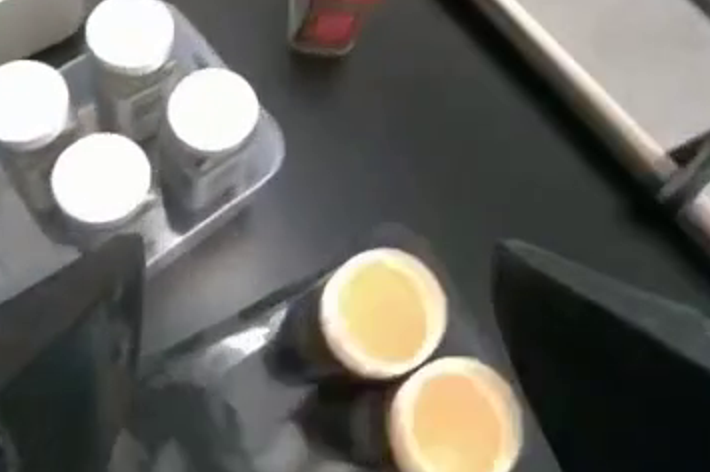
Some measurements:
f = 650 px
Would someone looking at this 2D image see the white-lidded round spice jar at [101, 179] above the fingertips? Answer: Yes.
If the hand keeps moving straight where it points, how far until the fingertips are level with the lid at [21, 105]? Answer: Something like 22.4 centimeters.
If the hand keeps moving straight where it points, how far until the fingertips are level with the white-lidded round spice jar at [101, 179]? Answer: Something like 20.4 centimeters.
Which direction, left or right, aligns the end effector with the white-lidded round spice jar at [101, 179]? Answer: Left, judging by the image.
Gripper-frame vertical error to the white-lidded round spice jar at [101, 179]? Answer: Go 7.2 centimeters down.
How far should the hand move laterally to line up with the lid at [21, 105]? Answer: Approximately 13.5 centimeters to the left.
